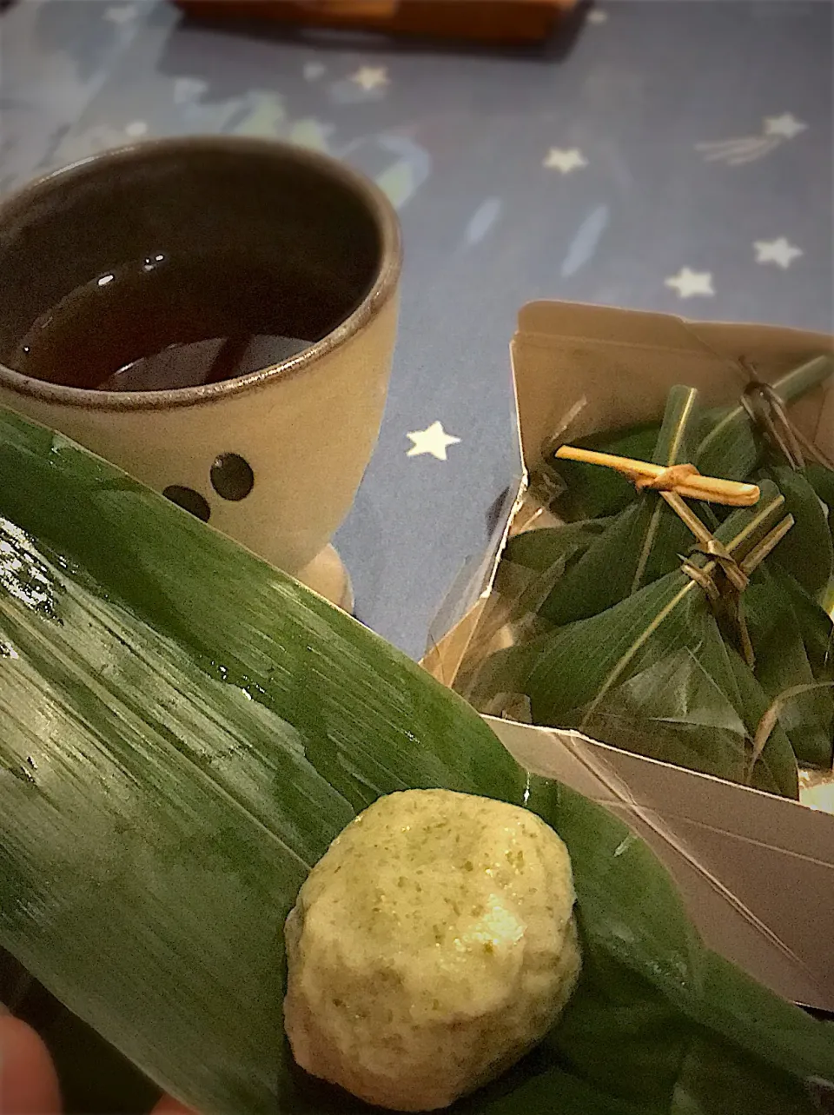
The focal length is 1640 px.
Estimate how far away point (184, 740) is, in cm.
32.9
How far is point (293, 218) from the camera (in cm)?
38.4
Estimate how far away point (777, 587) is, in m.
0.364
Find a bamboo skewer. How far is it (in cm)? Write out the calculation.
Position in the image: (681, 487)
Edge pixels: (557, 449), (757, 501)
Size in pixels = sqrt((757 - 557)^2 + (501 - 449)^2) = 207 px
True size ≈ 4.6 cm
Distance = focal length * true size / size in pixels = 1640 * 4.6 / 207 = 36.4 cm
